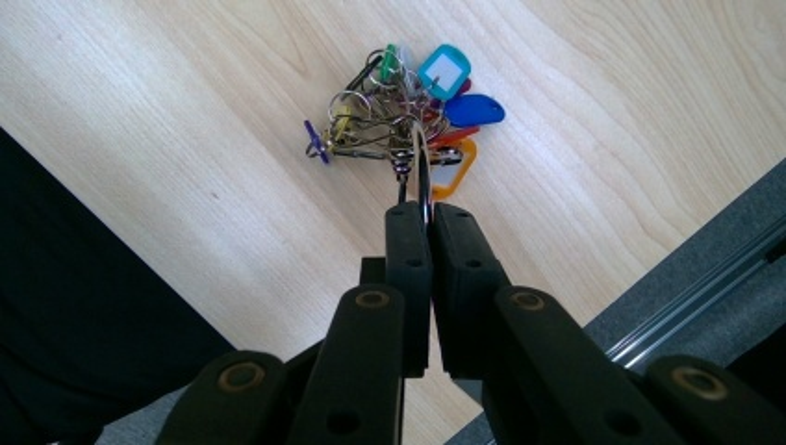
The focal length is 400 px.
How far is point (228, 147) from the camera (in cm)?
21.6
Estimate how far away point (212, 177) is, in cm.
21.7
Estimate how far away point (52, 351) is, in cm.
24.4
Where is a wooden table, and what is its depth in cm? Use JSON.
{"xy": [184, 139], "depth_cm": 21.2}
